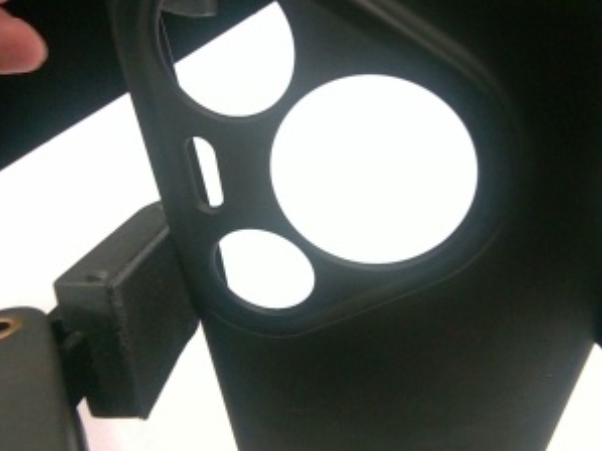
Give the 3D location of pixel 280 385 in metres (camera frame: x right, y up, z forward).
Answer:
(-0.004, -0.033, 0.092)

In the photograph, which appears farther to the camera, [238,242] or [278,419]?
[238,242]

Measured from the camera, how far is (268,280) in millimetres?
258

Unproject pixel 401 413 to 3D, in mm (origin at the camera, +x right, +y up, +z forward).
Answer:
(21, -39, 90)

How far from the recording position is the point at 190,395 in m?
0.229

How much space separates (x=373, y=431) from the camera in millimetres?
94

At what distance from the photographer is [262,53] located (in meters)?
0.435

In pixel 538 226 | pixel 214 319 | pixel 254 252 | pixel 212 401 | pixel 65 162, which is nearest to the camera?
pixel 538 226

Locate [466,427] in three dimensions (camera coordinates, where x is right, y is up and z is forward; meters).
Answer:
(0.035, -0.043, 0.090)

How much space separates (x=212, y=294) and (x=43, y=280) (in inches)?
11.22

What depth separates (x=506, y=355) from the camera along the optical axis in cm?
7.9

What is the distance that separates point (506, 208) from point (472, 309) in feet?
0.064

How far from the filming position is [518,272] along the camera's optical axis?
7.1 cm

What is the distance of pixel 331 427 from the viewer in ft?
0.313

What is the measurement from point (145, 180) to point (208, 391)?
0.638 ft

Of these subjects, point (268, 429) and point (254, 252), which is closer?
point (268, 429)

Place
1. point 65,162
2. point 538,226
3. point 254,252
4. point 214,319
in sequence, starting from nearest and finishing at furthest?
point 538,226, point 214,319, point 254,252, point 65,162

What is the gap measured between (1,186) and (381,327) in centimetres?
44.2

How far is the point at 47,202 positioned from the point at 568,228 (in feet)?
1.315

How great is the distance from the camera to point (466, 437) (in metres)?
0.091

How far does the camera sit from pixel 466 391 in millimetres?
85

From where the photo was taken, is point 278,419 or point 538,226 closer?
point 538,226

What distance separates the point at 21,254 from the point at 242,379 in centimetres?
31.9
